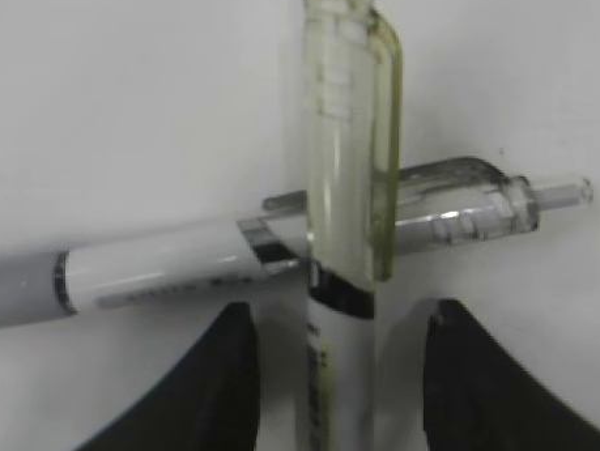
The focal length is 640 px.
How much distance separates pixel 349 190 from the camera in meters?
0.098

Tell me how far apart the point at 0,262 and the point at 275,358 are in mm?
52

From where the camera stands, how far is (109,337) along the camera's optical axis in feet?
0.415

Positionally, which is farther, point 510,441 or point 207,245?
point 207,245

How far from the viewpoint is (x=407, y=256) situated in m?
0.124

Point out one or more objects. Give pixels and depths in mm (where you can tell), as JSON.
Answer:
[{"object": "clear-topped pen", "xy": [344, 277]}, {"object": "grey-and-white pen", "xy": [160, 268], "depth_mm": 115}]

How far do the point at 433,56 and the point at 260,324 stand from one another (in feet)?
0.200

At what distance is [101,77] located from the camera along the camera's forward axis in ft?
0.392

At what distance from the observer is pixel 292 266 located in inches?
4.48

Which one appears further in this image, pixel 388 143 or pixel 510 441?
pixel 388 143

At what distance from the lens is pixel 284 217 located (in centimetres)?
11.5

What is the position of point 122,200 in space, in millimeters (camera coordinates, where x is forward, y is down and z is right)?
(123, -5, -33)

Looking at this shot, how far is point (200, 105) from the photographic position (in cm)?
12.0

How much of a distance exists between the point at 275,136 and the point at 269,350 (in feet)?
0.136

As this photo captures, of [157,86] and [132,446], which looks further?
[157,86]

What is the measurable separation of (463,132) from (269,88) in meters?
0.038

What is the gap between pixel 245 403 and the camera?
107mm

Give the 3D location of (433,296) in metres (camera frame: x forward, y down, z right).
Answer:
(0.125, 0.014, 0.026)
